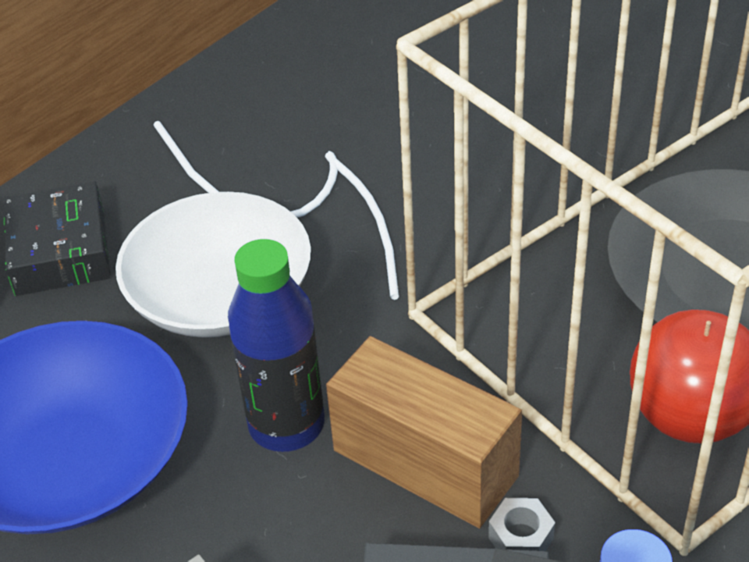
Depth of the point at (x=76, y=331) from the viewer, in inches? Leave out the unit. 33.1
Depth of the point at (x=252, y=397) from the viewer, in inches? Leave out the unit. 30.7
Depth of the bowl at (x=198, y=258) from the viewer, in inches? Leave out the unit. 36.4
Depth of the bottle at (x=275, y=349) from the viewer, in inches? Leave out the unit. 29.2
Depth of the nut at (x=524, y=516) from the viewer, in inches? Leave out the unit. 29.8
Depth of the point at (x=732, y=325) from the viewer, in inches? Leave out the unit. 23.9
The point at (x=126, y=343) is how far from the camera, in inches? Leave out the unit. 32.8
